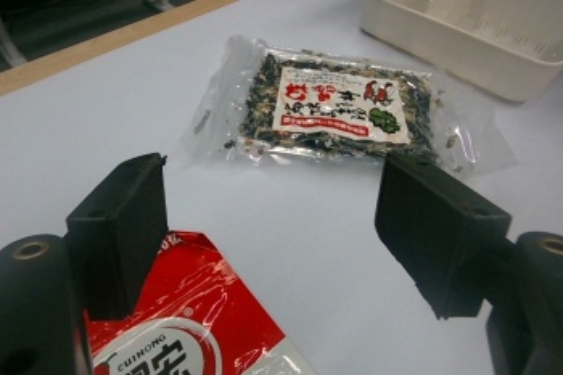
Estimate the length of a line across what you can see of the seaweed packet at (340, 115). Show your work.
Actual size ≈ 26.0 cm
Edge pixels: (207, 93), (483, 140)
Size in pixels = sqrt((483 - 207)^2 + (140 - 93)^2) = 280 px
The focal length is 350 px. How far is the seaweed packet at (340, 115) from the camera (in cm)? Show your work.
Depth = focal length * actual size / size in pixels = 350 * 26.0 / 280 = 32.5 cm
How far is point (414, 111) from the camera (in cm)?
33.1
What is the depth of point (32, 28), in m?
1.67
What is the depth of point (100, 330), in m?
0.20
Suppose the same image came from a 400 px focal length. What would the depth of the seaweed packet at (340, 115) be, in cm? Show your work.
Depth = focal length * actual size / size in pixels = 400 * 26.0 / 280 = 37.1 cm
